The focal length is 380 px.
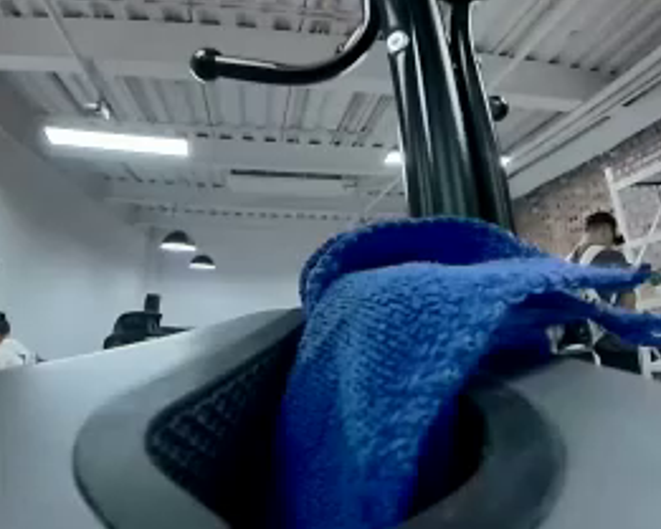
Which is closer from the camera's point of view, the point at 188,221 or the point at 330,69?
the point at 330,69

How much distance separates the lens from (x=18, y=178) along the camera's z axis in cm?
345.8

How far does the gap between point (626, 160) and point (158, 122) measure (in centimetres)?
476.1

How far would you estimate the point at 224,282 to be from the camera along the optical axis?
5198mm

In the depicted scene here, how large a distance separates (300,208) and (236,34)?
305.9 centimetres

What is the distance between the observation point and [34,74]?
2731 mm

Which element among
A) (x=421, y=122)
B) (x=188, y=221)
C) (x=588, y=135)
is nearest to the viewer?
(x=421, y=122)

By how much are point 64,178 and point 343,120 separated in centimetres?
369.8

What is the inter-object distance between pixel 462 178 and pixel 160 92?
12.310 ft

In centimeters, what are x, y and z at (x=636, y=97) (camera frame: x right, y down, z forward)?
(273.0, -124.7, 261.9)

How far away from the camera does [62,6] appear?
195.2 centimetres

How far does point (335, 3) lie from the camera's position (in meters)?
2.089

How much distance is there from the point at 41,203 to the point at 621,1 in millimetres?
6086

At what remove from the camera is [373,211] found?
5459mm

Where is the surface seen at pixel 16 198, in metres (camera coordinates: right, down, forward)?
(-3.383, -0.460, 3.491)

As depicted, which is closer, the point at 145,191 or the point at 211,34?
the point at 211,34

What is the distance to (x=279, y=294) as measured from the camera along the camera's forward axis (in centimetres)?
530.9

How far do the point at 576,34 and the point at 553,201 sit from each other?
210.9 centimetres

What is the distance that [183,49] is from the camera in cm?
224.7

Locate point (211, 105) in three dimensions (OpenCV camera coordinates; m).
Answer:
(-1.185, -1.495, 3.417)

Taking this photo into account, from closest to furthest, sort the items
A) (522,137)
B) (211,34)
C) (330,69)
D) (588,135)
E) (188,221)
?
(330,69), (211,34), (588,135), (522,137), (188,221)

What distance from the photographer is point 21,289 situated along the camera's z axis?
12.704 ft
